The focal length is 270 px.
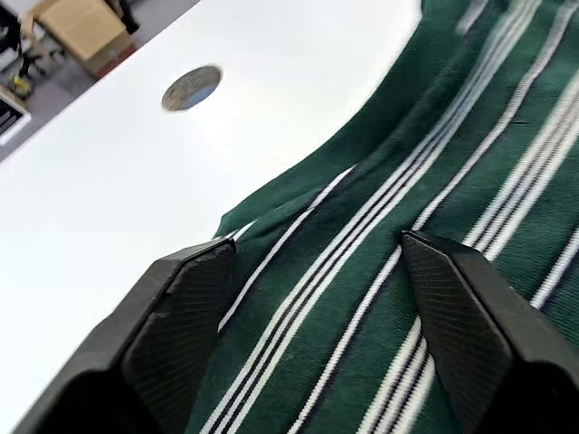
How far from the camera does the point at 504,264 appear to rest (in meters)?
0.09

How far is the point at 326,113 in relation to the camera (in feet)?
0.50

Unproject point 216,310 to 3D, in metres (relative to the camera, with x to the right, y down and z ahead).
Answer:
(-0.024, 0.023, 0.080)

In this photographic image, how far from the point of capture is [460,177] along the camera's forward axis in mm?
103

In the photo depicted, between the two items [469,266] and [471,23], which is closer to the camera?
[469,266]

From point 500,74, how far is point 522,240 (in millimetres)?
79

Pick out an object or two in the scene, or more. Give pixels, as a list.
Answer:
- cardboard box [86, 27]

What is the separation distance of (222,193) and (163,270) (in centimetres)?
8.6

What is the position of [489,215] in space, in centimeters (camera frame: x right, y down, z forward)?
(6.6, -0.5, 9.4)

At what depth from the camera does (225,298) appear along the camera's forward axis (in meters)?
0.10

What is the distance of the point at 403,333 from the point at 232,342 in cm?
5.5

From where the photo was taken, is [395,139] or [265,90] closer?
[395,139]

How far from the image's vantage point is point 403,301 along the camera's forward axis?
0.277 ft

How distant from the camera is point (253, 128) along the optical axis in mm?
167

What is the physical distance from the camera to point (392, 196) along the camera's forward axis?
0.356 ft

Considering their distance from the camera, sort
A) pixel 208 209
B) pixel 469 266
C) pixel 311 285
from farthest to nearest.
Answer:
1. pixel 208 209
2. pixel 311 285
3. pixel 469 266

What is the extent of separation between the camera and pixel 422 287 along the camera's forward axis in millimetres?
81

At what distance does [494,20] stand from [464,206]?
10.6cm
